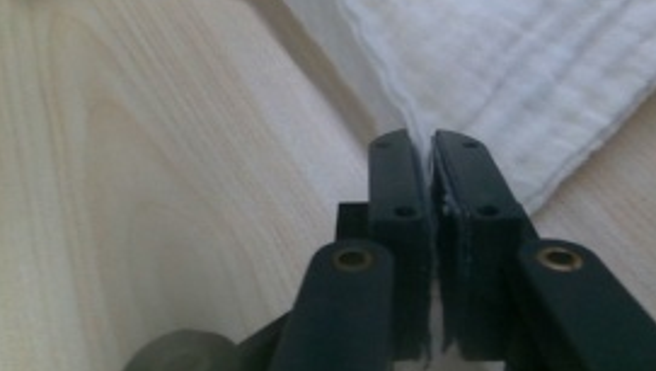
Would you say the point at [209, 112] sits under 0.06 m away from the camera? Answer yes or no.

No

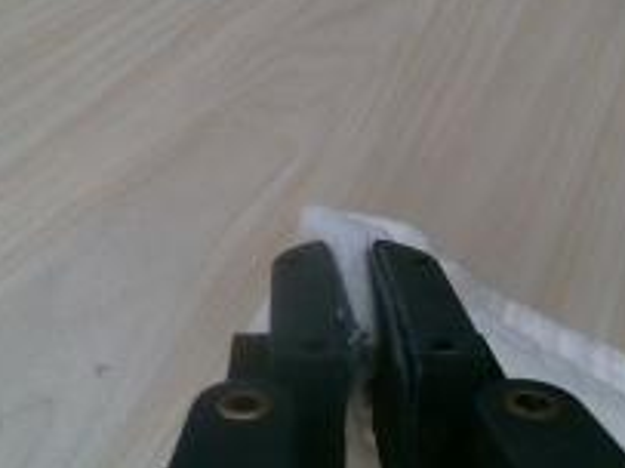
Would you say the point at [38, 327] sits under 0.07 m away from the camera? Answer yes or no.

No

